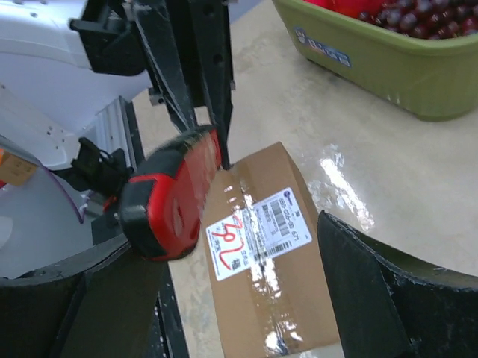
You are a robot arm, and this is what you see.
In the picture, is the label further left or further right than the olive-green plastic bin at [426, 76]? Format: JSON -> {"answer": "left"}
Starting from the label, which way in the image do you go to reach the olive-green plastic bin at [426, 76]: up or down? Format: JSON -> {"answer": "up"}
